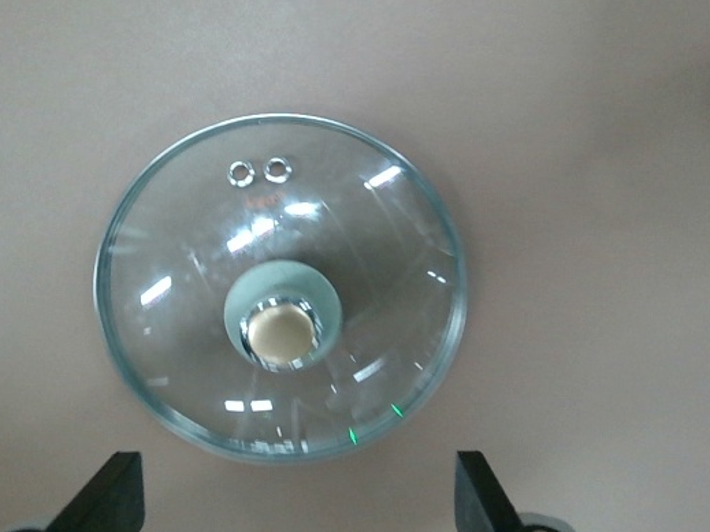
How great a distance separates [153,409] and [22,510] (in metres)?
0.126

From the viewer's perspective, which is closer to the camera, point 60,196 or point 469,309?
point 60,196

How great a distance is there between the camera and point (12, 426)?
342mm

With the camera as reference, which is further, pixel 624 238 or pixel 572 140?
pixel 624 238

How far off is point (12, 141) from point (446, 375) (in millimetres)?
309

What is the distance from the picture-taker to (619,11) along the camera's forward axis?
1.047 feet

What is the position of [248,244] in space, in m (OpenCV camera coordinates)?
(-0.067, -0.014, 0.328)

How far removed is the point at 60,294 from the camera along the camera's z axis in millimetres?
323

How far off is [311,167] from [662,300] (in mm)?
259

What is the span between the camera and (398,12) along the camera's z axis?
0.304m

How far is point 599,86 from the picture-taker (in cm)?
33.0

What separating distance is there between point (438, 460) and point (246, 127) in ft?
0.873

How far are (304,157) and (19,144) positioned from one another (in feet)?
0.541

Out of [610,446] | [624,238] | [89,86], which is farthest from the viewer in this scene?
[610,446]

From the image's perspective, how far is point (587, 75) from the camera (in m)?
0.327

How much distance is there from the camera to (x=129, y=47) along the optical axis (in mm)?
291

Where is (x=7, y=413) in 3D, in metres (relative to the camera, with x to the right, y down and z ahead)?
(-0.230, 0.098, 0.339)

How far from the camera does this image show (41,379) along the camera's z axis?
33.6 centimetres

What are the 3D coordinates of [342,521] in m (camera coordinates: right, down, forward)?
(-0.009, 0.189, 0.392)

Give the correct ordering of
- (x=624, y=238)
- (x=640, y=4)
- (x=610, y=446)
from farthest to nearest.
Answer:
(x=610, y=446) → (x=624, y=238) → (x=640, y=4)

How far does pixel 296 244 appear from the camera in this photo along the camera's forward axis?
0.332m

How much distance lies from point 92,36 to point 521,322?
318mm

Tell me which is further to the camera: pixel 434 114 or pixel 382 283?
pixel 382 283
